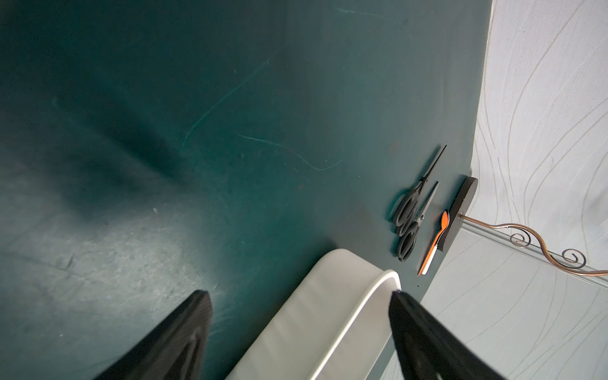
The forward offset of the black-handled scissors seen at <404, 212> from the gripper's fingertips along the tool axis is 0.223 m.
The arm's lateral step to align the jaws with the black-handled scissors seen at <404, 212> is 0.165 m right.
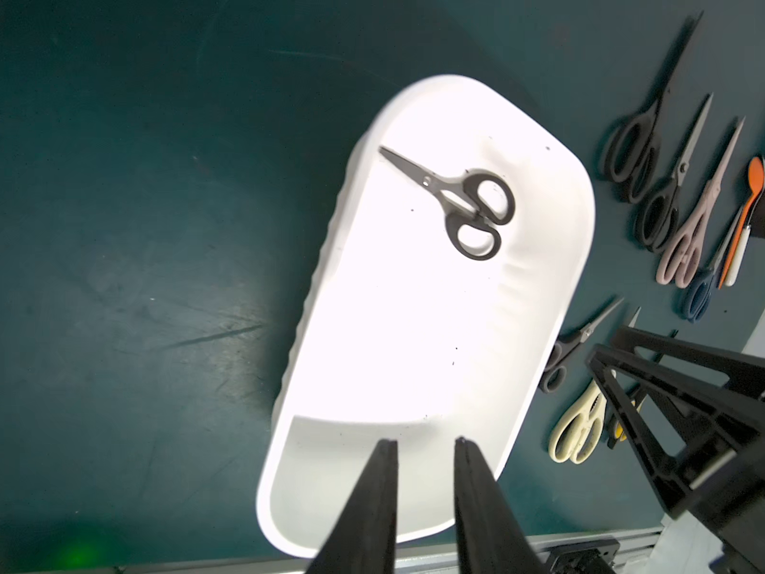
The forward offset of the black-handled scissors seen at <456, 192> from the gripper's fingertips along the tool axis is 0.158 m.
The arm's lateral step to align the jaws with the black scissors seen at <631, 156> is 0.188 m right.
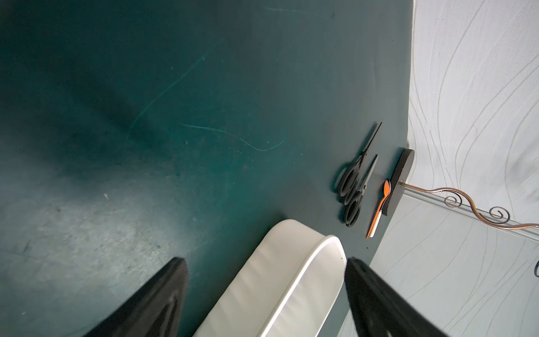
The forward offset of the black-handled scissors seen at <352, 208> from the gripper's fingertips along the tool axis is 0.257 m.
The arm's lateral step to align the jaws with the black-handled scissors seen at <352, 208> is 0.183 m right.
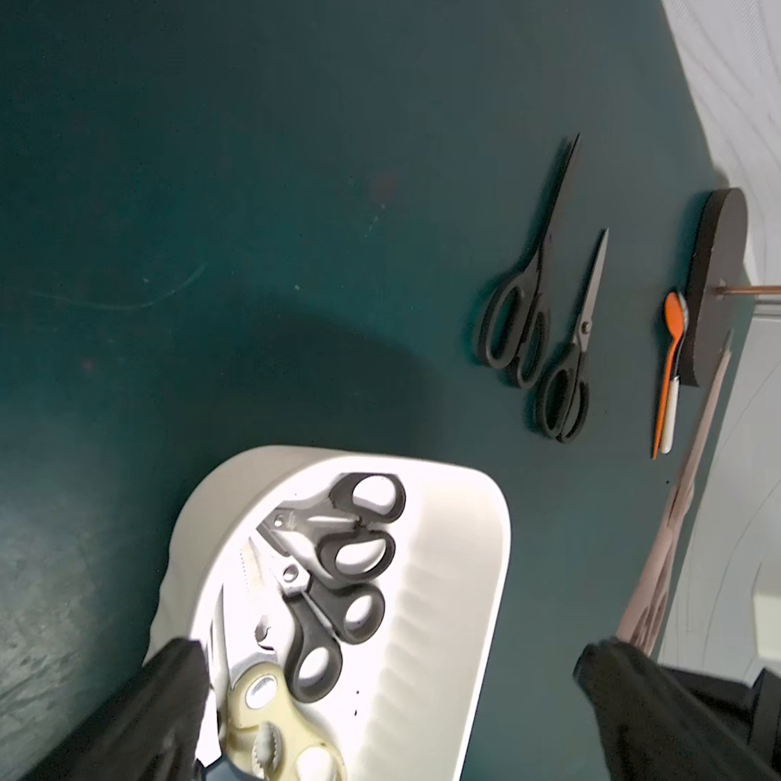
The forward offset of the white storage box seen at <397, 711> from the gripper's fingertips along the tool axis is 0.104 m.
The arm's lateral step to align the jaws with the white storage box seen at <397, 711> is 0.003 m left.
